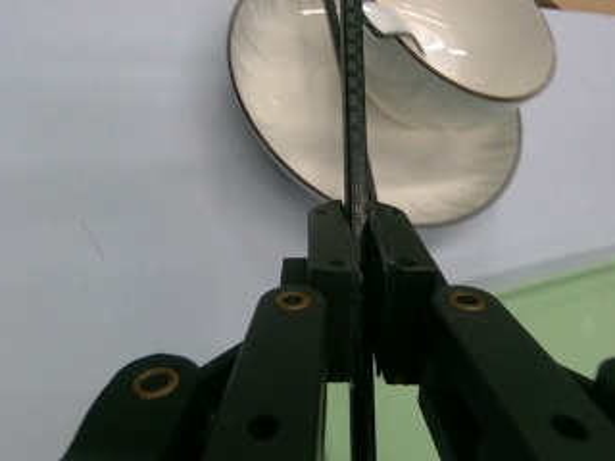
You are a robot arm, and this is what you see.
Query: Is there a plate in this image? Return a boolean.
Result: True
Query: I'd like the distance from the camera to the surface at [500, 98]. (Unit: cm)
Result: Depth: 19.1cm.
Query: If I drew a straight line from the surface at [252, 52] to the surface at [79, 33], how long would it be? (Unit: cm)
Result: Around 9.2cm.
